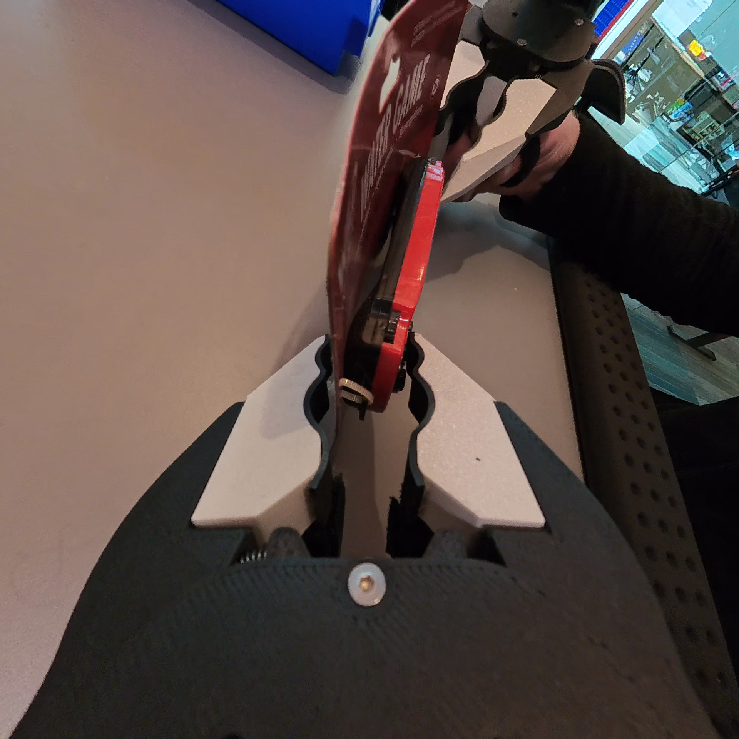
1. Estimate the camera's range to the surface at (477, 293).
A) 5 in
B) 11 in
B) 11 in
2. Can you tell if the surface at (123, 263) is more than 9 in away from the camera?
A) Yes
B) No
B) No
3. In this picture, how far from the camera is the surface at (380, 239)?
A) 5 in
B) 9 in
A) 5 in
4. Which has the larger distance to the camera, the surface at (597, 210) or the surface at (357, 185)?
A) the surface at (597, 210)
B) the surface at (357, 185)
A) the surface at (597, 210)
